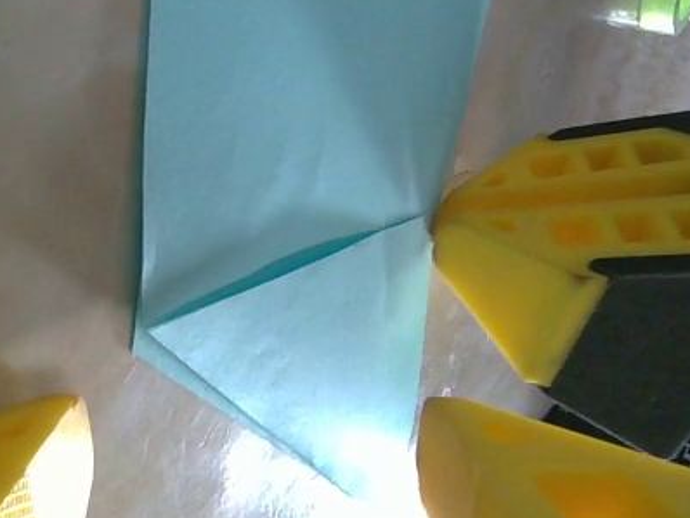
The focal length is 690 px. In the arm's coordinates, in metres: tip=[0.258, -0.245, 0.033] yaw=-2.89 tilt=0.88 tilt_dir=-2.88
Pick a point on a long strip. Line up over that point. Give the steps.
Long strip: at (312, 19)
Going straight down, the gripper lands at: (154, 365)
Gap right in the picture ≈ 0.036 m
Gap up in the picture ≈ 0.049 m
Picture right, in the arm's axes = (cos(yaw), sin(yaw)) = (cos(-2.89), sin(-2.89)) = (-0.969, -0.249)
Picture up, in the arm's axes = (-sin(yaw), cos(yaw)) = (0.249, -0.969)
Move = gap right × picture right + gap up × picture up = 0.036 × (-0.969, -0.249) + 0.049 × (0.249, -0.969) = (-0.023, -0.056) m
Goal = tip + move = (0.258, -0.245) + (-0.023, -0.056) = (0.235, -0.301) m
Distance to move = √((-0.023)² + (-0.056)²) = 0.061 m
Lined up to begin with (within 0.02 m)? 0.061 ≥ 0.02, so no
